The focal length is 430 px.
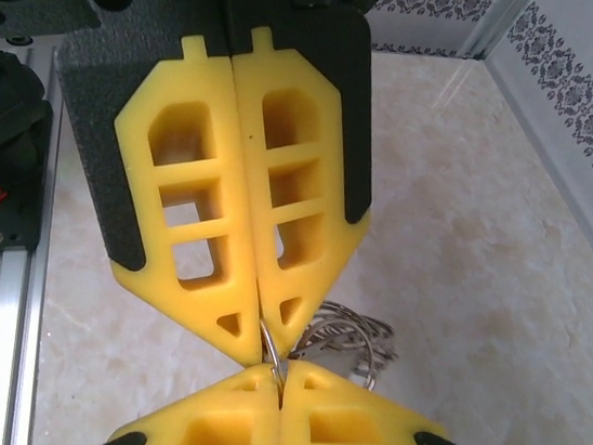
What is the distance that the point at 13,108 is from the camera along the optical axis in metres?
0.36

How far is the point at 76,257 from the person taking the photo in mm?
423

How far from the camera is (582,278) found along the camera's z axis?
1.923 feet

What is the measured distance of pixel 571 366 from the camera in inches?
20.08

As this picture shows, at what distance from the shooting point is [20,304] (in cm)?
38.7

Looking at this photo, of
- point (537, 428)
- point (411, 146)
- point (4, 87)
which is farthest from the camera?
point (411, 146)

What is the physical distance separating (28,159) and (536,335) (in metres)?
0.60

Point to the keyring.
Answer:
(272,345)

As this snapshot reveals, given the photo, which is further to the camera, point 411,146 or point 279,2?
point 411,146

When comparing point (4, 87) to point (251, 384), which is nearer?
point (251, 384)

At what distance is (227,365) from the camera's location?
409 mm

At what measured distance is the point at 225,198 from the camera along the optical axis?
0.257ft

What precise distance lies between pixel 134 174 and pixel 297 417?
48mm

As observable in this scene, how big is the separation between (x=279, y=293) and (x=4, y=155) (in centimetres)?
41.7

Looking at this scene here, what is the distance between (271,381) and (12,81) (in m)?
0.39

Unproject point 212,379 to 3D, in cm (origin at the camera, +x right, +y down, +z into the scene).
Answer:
(-8.0, 14.9, 39.9)

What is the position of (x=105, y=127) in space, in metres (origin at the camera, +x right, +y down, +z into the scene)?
(-0.031, -0.015, 0.067)

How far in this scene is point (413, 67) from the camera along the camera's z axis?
0.74m
